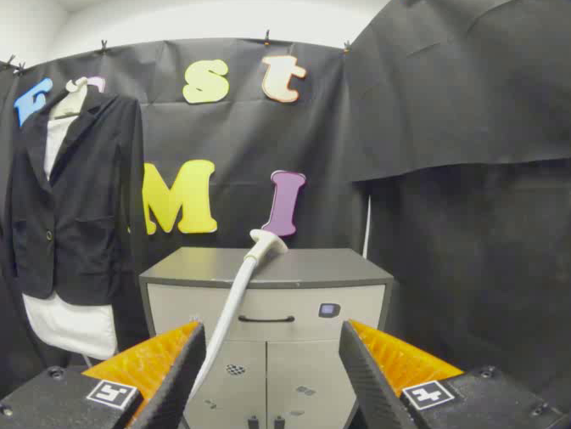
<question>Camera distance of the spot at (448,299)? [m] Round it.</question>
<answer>roughly 0.55 meters</answer>
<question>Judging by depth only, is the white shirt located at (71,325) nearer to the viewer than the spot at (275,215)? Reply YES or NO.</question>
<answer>YES</answer>
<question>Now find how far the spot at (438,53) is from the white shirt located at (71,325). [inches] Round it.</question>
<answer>roughly 47 inches</answer>
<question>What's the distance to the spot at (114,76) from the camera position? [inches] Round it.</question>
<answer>roughly 37 inches</answer>
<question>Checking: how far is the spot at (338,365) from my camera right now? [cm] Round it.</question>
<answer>roughly 53 centimeters</answer>
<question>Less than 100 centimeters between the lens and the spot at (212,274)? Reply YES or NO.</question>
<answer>YES</answer>
